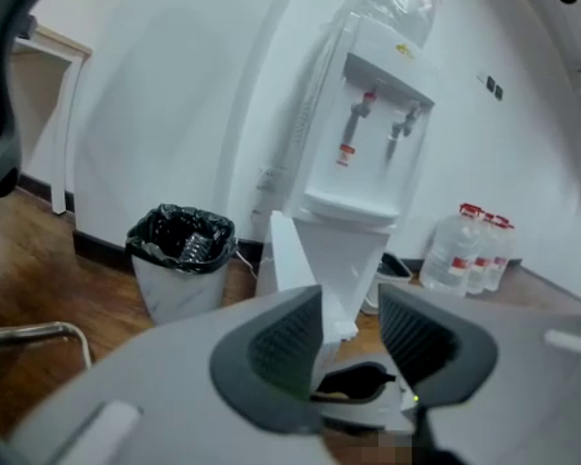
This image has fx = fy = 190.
Operator: Which has the larger distance to the camera, the surface at (167, 109) or the surface at (363, 84)?
Robot: the surface at (167, 109)
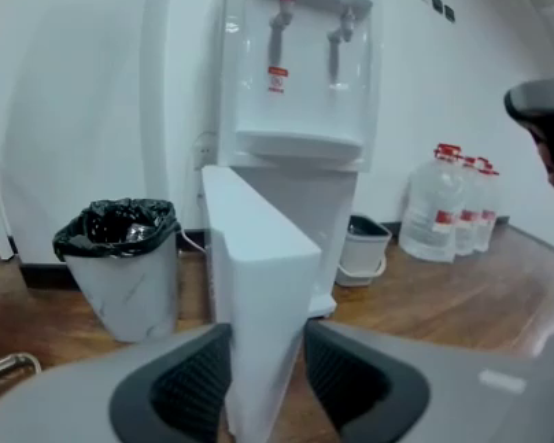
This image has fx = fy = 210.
Operator: Which has the larger distance to the camera, the surface at (244, 93) or the surface at (98, 178)?
Robot: the surface at (98, 178)
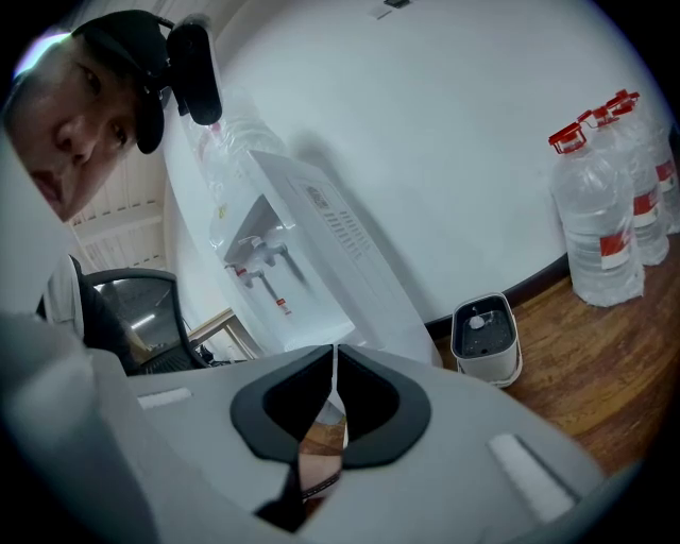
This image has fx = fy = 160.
Operator: Which has the larger distance to the camera, the surface at (288, 359) or the surface at (349, 321)?
Robot: the surface at (349, 321)
